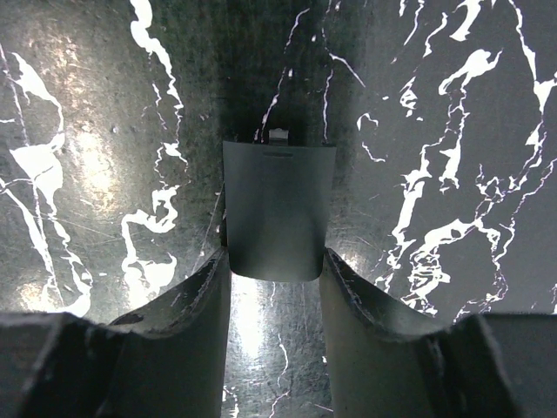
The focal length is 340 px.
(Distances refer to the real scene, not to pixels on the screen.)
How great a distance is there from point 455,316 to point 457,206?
0.278 ft

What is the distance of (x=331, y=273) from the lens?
121 millimetres

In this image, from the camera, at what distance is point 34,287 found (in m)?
0.14

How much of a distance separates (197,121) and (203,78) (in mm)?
15

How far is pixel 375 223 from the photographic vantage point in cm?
15.6

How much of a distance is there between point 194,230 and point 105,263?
0.04 meters

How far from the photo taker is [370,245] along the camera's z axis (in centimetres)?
16.3

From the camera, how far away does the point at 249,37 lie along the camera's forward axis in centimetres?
10.7

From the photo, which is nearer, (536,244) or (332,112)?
(332,112)

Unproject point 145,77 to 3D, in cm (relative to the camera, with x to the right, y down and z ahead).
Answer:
(-4.4, -4.3, 10.8)

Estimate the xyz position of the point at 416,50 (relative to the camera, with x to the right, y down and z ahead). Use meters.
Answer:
(0.046, -0.056, 0.117)

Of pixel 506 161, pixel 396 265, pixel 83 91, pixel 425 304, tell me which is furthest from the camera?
pixel 425 304

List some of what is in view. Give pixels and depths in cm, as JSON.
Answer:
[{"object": "dark grey battery cover", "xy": [277, 205], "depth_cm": 12.2}]

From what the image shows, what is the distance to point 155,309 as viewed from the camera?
0.266 ft

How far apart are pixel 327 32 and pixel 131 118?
0.232ft

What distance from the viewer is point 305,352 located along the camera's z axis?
8.4 cm

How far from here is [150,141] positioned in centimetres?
11.9

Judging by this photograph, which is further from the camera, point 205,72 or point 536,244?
point 536,244
